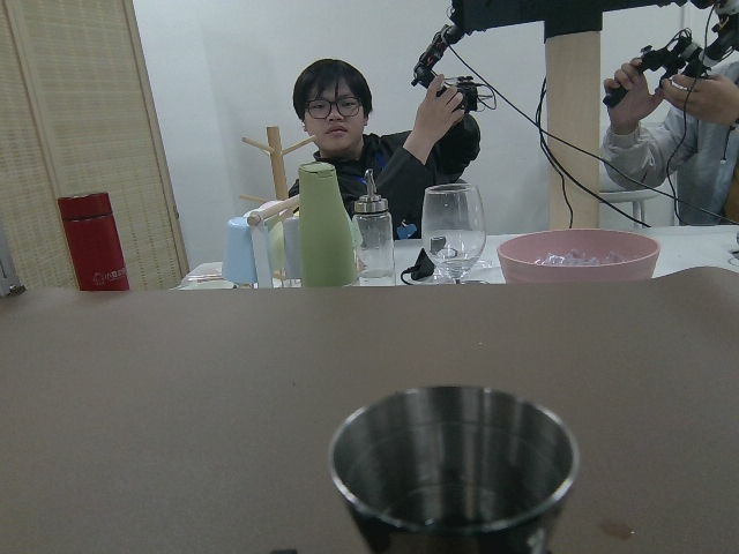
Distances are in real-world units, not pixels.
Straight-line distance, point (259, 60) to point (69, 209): 198.5 cm.
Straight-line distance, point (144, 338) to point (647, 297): 46.7 cm.
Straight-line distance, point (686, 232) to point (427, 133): 56.4 cm.
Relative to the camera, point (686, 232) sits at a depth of 107.3 cm.
